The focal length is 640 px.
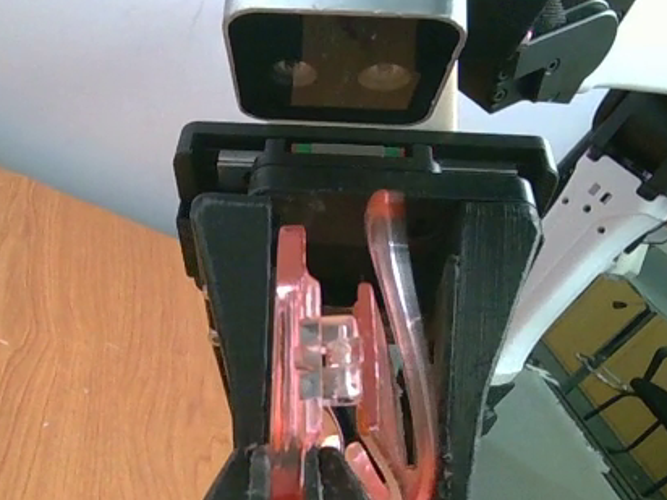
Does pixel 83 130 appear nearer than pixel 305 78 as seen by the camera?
No

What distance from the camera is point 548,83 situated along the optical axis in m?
0.256

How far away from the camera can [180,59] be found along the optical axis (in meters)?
0.659

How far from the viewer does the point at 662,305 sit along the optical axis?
9.078 feet

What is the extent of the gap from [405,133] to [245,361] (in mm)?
73

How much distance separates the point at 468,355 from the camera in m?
0.142

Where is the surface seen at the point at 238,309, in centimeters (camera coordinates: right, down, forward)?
(-2.1, 1.3, 14.0)

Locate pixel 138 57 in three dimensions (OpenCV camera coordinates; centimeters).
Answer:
(-20.3, -20.0, 64.4)

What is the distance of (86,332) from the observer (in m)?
0.507

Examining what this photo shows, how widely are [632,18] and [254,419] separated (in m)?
0.251

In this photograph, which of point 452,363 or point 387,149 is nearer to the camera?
point 452,363

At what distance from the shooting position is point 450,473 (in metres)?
0.133

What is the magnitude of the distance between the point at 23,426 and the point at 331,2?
38.9cm

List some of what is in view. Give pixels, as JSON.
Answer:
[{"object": "sunglasses", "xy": [321, 351]}]

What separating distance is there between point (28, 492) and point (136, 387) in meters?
0.137

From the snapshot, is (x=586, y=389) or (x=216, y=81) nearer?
(x=216, y=81)

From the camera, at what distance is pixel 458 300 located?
146mm

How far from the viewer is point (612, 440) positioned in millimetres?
3164
